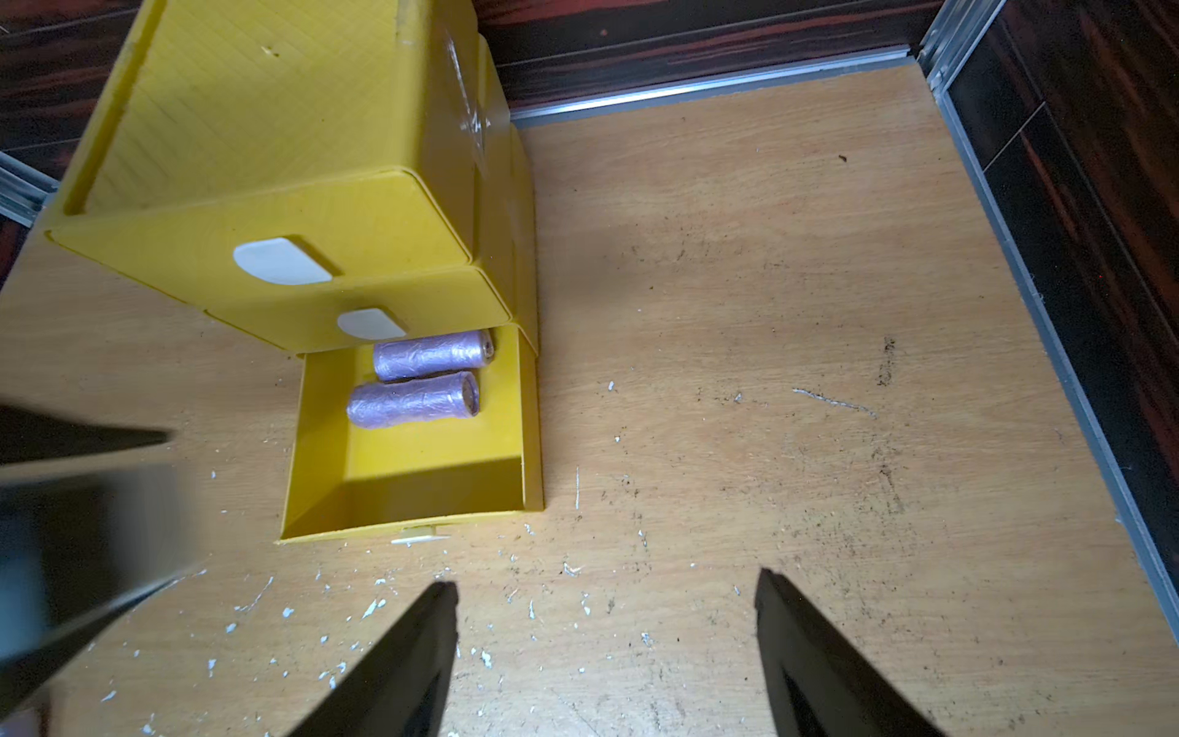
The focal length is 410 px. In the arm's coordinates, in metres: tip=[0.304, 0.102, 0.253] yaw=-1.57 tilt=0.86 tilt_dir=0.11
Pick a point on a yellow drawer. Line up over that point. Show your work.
Yellow drawer: at (439, 471)
Going straight down, the gripper lands at: (638, 563)
Offset right in the picture ≈ -0.173 m
Offset up in the picture ≈ 0.067 m
Picture right, in the arm's axes = (cos(yaw), sin(yaw)) = (cos(-1.57), sin(-1.57)) = (0.001, -1.000)
Picture up, in the arm's axes = (-sin(yaw), cos(yaw)) = (1.000, 0.001)
Move = offset right * picture right + offset up * picture up = -0.173 * (0.001, -1.000) + 0.067 * (1.000, 0.001) = (0.067, 0.173) m
Goal = tip + move = (0.304, 0.102) + (0.067, 0.173) = (0.371, 0.275) m
Length of the move = sqrt(0.067^2 + 0.173^2) = 0.186 m
Lined up to begin with (within 0.02 m)? 0.186 >= 0.02, so no
